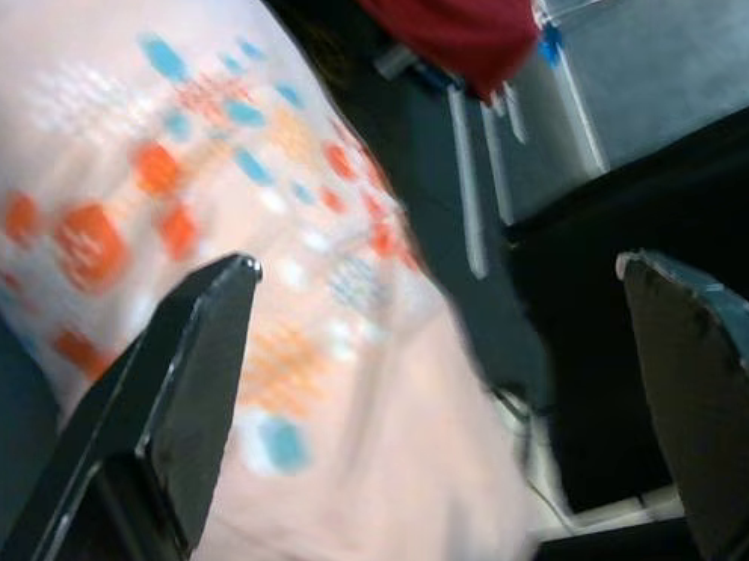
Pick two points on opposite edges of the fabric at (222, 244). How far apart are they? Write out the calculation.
Actual size ≈ 25.7 cm
Opposite edges: (39, 361), (368, 152)
Apparent size = sqrt((368 - 39)^2 + (361 - 152)^2) = 390 px
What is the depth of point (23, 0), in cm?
33.8
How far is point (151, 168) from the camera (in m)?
0.319
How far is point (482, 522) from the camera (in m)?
0.367
